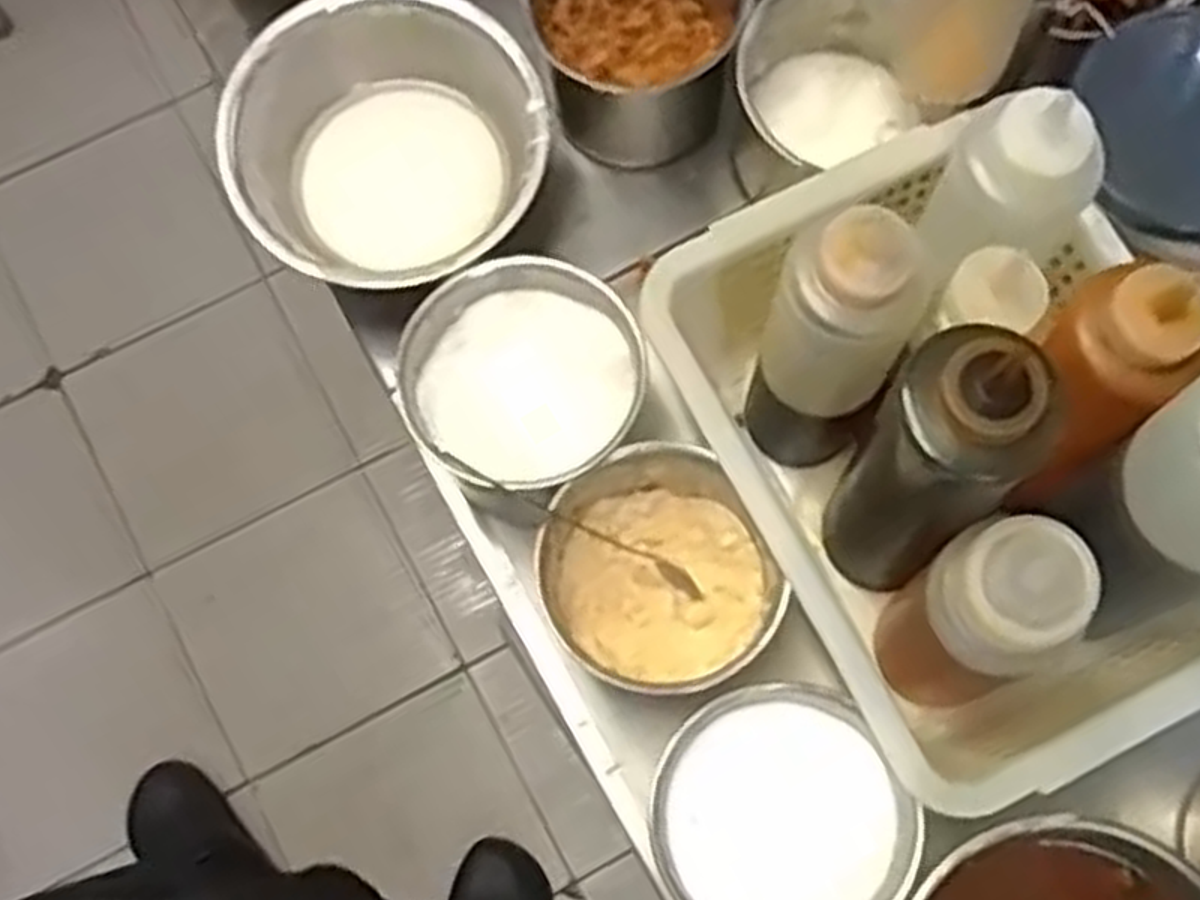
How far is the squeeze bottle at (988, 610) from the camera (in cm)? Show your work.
Edge pixels: (874, 654), (1097, 561)
Physical size ≈ 11.3 cm
Apparent size = √((1097 − 874)² + (654 − 561)²) = 242 px
Focal length ≈ 1160 px
Distance = focal length × physical size ÷ apparent size = 1160 × 11.3 ÷ 242 = 54.2 cm
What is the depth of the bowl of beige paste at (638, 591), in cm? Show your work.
Edge pixels: (592, 469), (717, 687)
Physical size ≈ 12.8 cm
Apparent size = √((717 − 592)² + (687 − 469)²) = 251 px
Distance = focal length × physical size ÷ apparent size = 1160 × 12.8 ÷ 251 = 59.2 cm
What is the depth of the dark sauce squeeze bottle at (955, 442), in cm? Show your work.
Edge pixels: (827, 556), (1038, 345)
Physical size ≈ 13.6 cm
Apparent size = √((1038 − 827)² + (556 − 345)²) = 298 px
Distance = focal length × physical size ÷ apparent size = 1160 × 13.6 ÷ 298 = 52.9 cm
